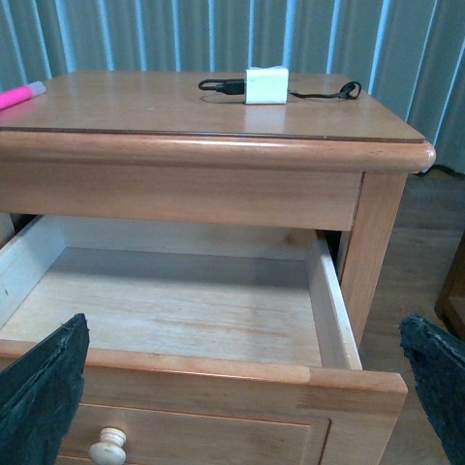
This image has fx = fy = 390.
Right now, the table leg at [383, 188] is thirty centimetres from the gripper tips.
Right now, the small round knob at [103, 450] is twenty-two centimetres from the gripper tips.
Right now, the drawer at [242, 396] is sixteen centimetres from the gripper tips.
